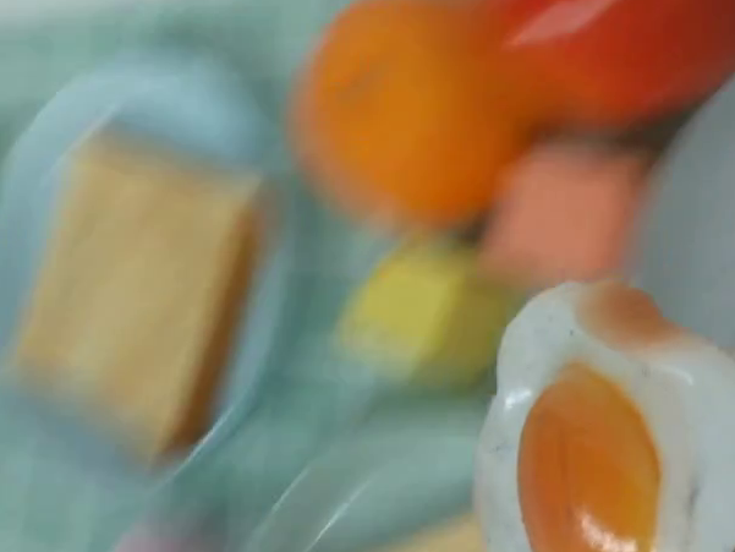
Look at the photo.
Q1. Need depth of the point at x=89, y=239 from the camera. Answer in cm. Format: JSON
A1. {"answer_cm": 47.5}

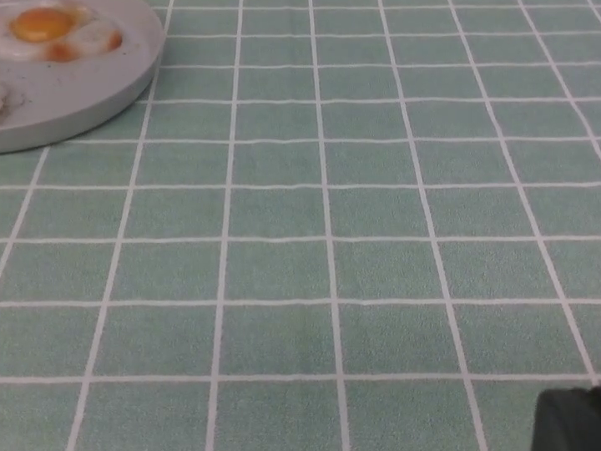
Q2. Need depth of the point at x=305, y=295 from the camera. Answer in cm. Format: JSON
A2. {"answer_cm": 31.7}

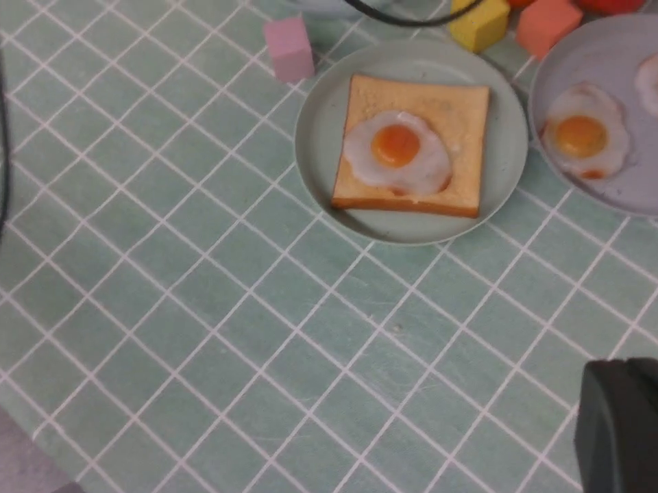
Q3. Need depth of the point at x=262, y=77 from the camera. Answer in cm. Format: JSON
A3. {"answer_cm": 56.2}

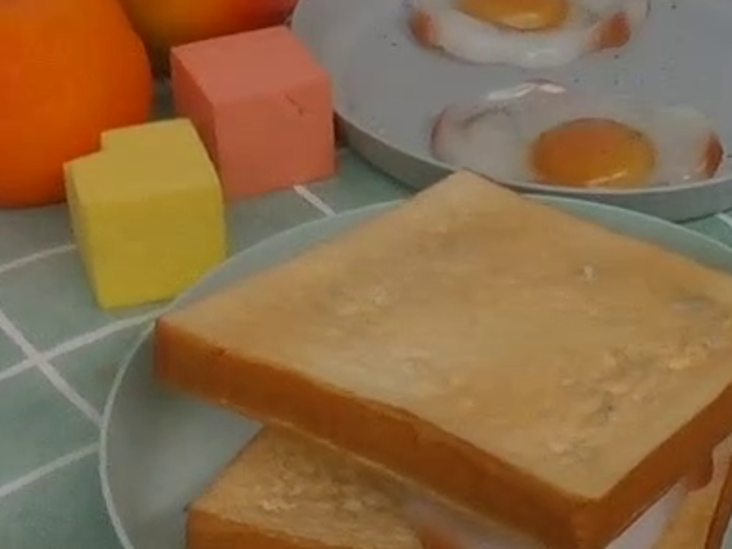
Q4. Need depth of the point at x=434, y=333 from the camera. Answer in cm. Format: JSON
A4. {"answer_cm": 40.0}

